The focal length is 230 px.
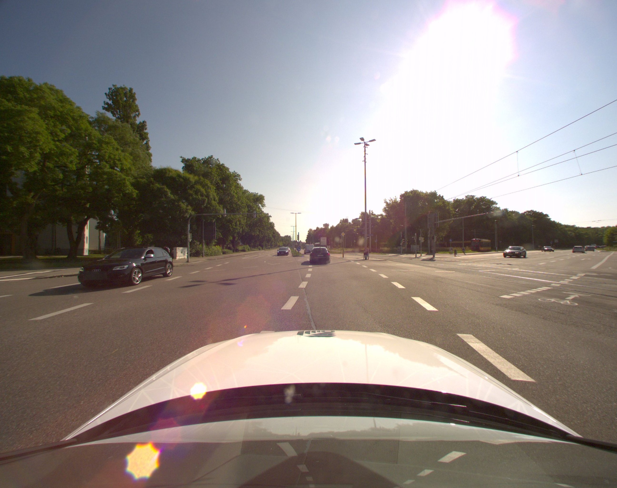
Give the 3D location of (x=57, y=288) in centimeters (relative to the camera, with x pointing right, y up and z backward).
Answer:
(-1068, -187, -964)

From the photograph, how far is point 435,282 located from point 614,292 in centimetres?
602

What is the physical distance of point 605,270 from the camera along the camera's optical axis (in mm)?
15862

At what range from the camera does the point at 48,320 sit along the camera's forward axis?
515cm

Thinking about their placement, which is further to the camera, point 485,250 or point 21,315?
point 485,250

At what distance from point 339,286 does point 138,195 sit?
84.8 feet

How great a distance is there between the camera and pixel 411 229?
239 ft

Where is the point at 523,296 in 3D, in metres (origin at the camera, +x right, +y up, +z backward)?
(6.69, -1.70, -7.33)

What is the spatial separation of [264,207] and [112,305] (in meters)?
65.5

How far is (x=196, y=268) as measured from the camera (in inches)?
715

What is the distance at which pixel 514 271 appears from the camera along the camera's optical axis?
51.2ft

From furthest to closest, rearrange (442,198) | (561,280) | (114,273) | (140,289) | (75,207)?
(442,198), (75,207), (561,280), (114,273), (140,289)

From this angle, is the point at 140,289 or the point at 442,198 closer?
the point at 140,289

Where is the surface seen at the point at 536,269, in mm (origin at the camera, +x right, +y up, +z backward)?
(16124, -1926, -16617)

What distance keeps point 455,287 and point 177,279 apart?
1257cm

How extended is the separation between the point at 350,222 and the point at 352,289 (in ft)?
156

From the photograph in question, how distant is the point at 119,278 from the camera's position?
964cm

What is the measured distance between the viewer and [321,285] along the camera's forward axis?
926cm

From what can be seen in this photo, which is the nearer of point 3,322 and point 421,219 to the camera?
point 3,322

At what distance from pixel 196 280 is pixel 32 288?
21.4ft

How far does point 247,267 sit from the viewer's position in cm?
1801

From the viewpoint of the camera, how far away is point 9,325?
4.79 meters

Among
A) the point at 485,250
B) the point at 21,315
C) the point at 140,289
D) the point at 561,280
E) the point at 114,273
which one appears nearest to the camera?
the point at 21,315
